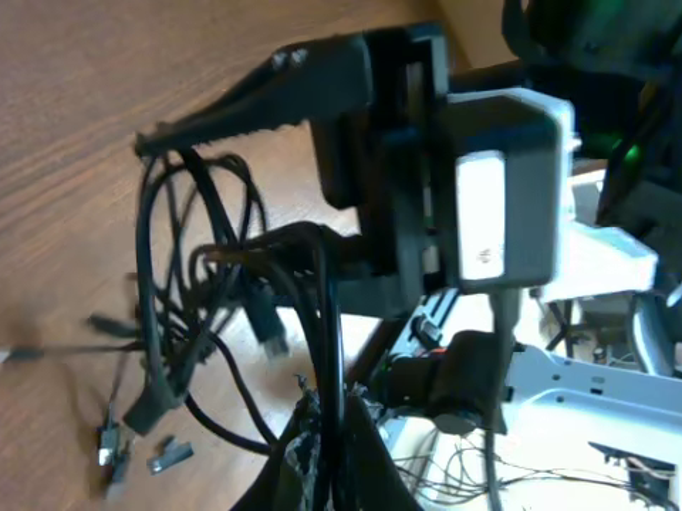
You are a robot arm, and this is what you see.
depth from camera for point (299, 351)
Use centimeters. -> About 46.1cm from the camera.
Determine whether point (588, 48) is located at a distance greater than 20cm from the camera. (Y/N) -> N
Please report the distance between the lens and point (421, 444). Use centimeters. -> Approximately 54.9cm.
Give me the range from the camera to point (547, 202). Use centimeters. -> Approximately 10.6cm.
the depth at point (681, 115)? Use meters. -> Somewhere near 0.161m.
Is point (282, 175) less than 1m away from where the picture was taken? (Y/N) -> Y
